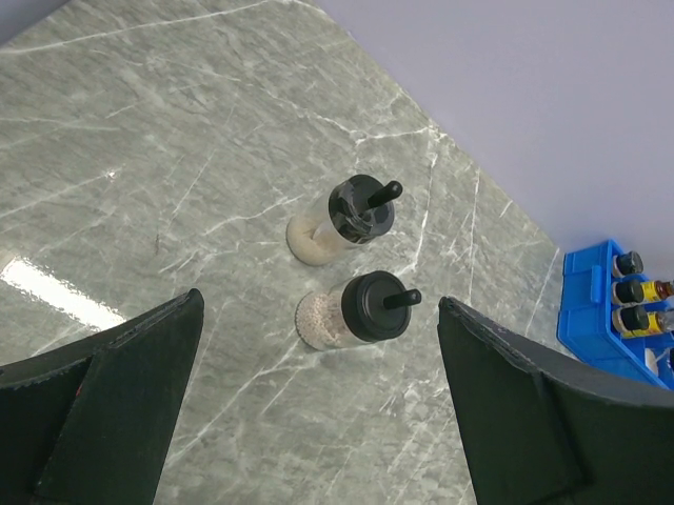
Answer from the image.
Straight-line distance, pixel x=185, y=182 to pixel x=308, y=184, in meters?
0.143 m
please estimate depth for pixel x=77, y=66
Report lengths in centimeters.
37.8 cm
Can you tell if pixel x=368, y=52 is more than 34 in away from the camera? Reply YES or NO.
NO
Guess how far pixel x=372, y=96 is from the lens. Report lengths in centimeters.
60.0 cm
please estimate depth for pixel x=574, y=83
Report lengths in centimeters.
55.3 cm
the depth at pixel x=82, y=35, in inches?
15.3 in
